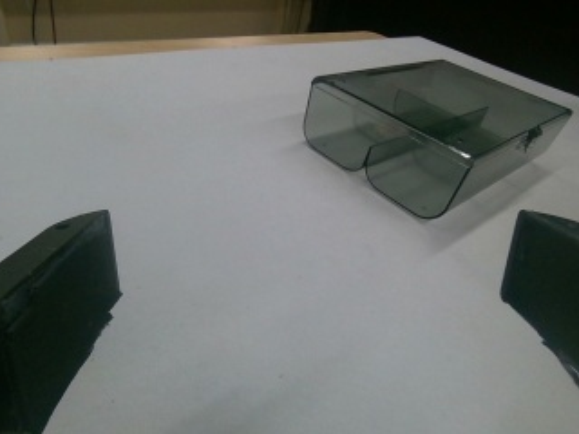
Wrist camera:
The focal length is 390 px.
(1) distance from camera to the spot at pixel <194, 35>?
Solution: Somewhere near 1582 millimeters.
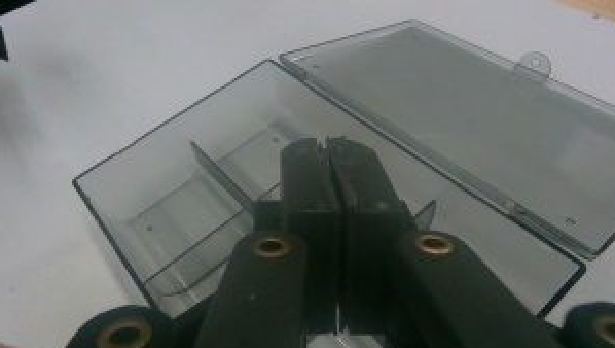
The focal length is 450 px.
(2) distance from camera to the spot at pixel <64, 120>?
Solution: Somewhere near 309 millimeters.
